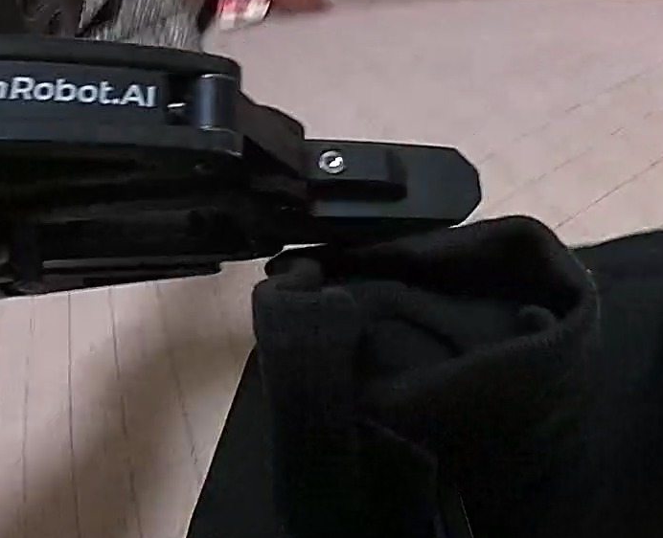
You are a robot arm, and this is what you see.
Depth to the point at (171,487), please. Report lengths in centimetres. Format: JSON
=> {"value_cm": 24.2}
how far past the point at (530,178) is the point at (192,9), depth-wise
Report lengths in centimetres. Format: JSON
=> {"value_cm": 31.1}
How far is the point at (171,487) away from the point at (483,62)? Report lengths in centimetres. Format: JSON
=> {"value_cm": 35.1}
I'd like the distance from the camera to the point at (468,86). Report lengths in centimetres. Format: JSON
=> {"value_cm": 38.9}
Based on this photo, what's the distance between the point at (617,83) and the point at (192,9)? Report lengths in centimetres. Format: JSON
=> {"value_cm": 46.9}
